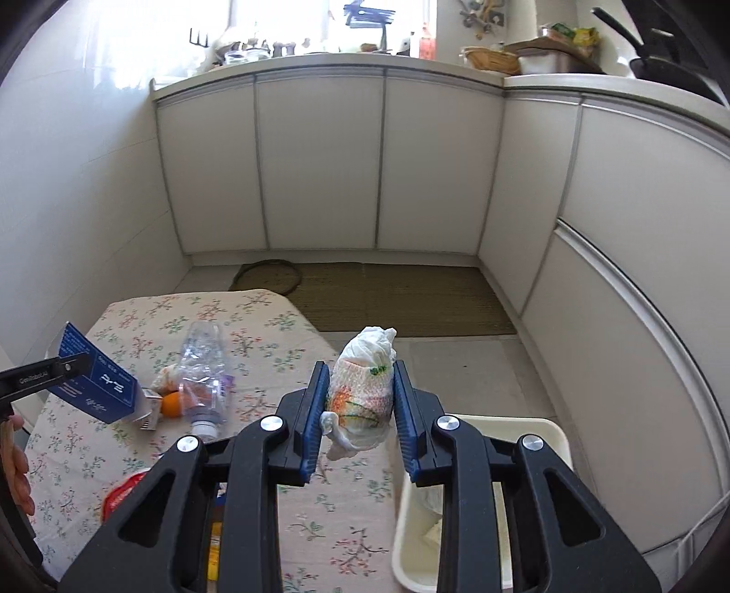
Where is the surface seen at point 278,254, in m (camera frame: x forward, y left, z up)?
(1.060, 0.313, 0.184)

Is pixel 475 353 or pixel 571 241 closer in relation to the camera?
pixel 571 241

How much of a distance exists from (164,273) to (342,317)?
71.2 centimetres

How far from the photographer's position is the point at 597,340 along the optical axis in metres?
0.410

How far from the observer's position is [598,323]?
41.1cm

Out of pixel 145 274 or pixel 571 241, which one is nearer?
pixel 571 241

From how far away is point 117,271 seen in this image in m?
0.623

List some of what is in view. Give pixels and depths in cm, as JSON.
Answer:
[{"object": "crumpled printed wrapper", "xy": [362, 392], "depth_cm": 10.2}, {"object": "cream bin", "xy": [510, 426], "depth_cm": 30.6}]

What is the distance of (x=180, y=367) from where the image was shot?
318mm

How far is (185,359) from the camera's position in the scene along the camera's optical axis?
324 mm

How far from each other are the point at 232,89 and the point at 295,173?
0.383 m

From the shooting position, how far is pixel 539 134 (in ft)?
1.777

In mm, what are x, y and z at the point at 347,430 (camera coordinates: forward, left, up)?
(95, 4, -47)

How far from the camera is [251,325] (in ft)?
1.444

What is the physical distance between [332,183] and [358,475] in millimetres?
844

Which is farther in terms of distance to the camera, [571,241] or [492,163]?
[492,163]

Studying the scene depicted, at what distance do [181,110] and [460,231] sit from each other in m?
1.115

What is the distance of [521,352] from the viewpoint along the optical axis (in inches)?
29.41
